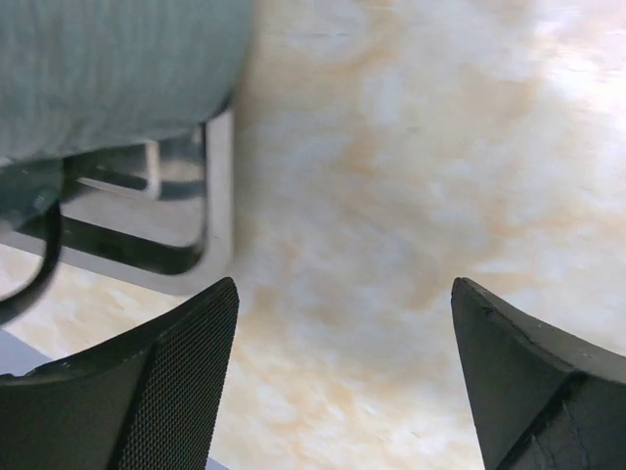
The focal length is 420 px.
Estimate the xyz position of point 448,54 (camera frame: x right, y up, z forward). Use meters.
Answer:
(0.043, 0.057, 0.130)

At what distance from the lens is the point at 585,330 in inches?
6.11

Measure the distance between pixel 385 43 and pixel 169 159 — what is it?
0.331ft

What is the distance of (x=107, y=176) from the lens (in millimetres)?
199

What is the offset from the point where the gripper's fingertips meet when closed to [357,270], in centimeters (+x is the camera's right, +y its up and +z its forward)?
(0.8, 0.4, 2.8)

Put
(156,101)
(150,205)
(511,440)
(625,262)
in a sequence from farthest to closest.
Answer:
(150,205), (625,262), (156,101), (511,440)

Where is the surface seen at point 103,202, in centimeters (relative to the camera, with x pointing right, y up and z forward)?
(-9.9, 1.6, 20.6)

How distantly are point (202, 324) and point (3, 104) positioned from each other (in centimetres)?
6.5

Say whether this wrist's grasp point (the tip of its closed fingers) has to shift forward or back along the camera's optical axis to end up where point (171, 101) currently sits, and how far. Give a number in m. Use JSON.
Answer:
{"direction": "back", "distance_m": 0.027}

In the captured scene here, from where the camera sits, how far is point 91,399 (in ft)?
0.215

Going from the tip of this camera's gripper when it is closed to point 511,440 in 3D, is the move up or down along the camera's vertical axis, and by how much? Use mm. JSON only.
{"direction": "down", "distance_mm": 29}

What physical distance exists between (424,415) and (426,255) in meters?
0.089

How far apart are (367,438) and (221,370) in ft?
0.414

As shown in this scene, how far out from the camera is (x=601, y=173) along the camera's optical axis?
0.129 metres

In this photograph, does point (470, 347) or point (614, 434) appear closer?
point (614, 434)

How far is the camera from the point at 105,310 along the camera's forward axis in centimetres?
24.4

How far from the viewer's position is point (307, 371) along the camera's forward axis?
0.214 meters

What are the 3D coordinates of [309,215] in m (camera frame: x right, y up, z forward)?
(-0.001, 0.008, 0.173)

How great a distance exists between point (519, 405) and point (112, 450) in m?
0.081

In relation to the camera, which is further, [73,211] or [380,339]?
[73,211]

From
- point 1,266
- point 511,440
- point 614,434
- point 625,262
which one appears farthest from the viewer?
point 1,266

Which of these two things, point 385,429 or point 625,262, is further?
point 385,429

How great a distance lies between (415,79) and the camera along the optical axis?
136mm

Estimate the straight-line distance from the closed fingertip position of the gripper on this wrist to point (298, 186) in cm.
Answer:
4.6

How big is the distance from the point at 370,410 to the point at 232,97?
0.161m

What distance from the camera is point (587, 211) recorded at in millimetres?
136

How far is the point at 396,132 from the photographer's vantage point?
0.479 ft
